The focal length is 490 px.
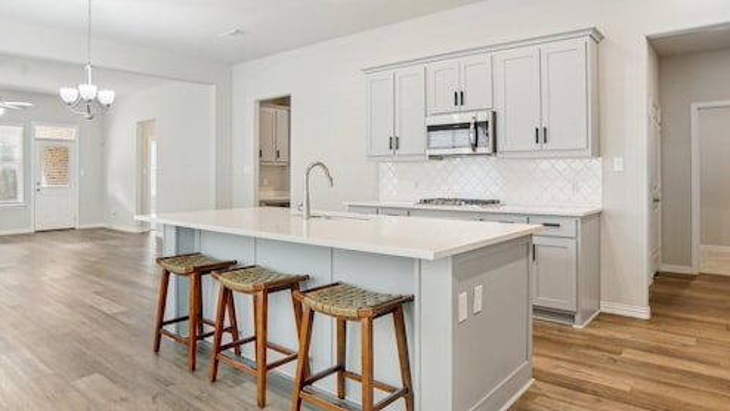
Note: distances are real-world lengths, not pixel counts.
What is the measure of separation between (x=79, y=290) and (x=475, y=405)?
14.5ft

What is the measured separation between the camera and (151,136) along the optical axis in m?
10.0

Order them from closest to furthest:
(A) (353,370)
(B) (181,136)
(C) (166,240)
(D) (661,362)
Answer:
(A) (353,370) < (D) (661,362) < (C) (166,240) < (B) (181,136)

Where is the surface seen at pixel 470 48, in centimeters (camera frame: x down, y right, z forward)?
(-151, 102, 463)

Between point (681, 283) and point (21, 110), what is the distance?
447 inches

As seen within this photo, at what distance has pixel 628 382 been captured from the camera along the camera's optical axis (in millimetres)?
2740

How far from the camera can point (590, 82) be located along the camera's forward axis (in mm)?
3804

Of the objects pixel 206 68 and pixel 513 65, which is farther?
pixel 206 68

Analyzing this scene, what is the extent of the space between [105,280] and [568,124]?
5.03 metres

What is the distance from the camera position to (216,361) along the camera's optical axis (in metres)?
2.82

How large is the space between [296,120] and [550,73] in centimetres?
352

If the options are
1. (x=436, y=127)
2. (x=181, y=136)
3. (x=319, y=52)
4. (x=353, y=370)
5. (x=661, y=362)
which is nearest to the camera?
(x=353, y=370)

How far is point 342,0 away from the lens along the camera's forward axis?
4.73m

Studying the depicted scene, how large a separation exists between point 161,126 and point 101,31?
3.45 metres

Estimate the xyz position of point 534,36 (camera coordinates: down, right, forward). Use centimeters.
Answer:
(-153, 153, 433)

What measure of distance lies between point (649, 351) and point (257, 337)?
99.8 inches

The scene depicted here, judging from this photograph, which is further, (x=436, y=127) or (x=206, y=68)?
(x=206, y=68)

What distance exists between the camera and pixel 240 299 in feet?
10.7

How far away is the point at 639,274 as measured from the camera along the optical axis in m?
3.94

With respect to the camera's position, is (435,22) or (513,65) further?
(435,22)

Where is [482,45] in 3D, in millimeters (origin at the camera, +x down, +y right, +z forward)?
(-1563, 1146, 4685)

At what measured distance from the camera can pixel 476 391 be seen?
7.30 ft

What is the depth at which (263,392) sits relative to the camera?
2519 millimetres
